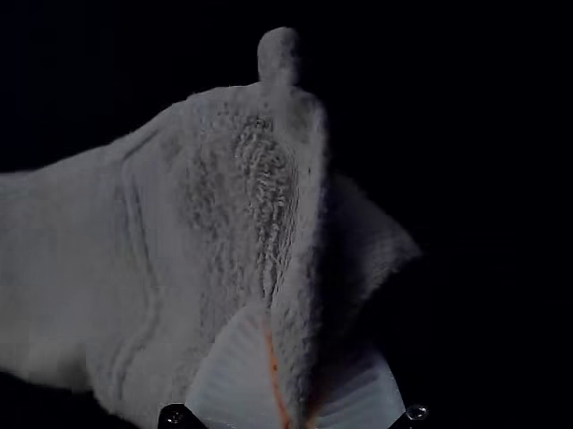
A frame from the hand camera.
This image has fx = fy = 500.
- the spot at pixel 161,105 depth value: 24 centimeters
